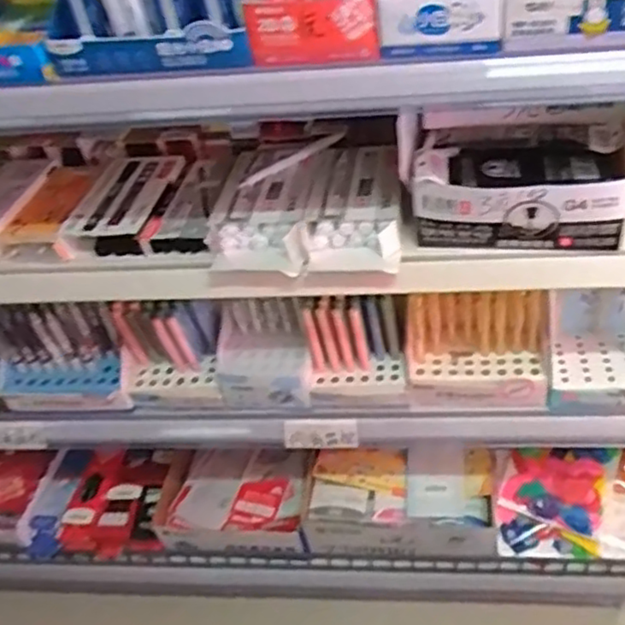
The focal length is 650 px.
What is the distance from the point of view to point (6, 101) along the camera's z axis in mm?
551

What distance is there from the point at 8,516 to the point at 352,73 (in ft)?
3.28

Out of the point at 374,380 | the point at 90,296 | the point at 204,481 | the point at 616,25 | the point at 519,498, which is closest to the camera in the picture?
the point at 616,25

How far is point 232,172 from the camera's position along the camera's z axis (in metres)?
0.70

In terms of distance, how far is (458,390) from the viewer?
29.70 inches

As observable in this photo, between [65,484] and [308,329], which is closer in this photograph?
[308,329]

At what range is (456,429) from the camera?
78.3 centimetres

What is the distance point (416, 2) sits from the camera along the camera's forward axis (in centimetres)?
44.1

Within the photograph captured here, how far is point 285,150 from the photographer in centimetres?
72.1

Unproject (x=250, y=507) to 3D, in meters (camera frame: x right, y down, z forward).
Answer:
(-0.088, 0.288, 1.024)

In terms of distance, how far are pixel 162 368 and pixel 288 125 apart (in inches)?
13.31

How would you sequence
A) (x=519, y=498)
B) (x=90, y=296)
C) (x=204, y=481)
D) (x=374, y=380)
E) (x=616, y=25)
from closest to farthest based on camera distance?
(x=616, y=25) → (x=90, y=296) → (x=374, y=380) → (x=519, y=498) → (x=204, y=481)

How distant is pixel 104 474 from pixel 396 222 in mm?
750

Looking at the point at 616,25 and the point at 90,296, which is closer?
the point at 616,25

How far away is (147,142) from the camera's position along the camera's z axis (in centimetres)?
76.6

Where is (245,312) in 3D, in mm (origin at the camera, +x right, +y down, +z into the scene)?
(-79, -2, 807)

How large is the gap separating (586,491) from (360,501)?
32.6 centimetres

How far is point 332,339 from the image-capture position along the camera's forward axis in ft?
2.52

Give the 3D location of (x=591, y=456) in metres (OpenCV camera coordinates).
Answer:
(0.415, 0.213, 0.944)

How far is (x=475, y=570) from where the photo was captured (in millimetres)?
962

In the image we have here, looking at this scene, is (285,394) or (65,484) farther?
(65,484)

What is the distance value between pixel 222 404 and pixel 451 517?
364 mm

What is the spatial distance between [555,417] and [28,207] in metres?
0.63
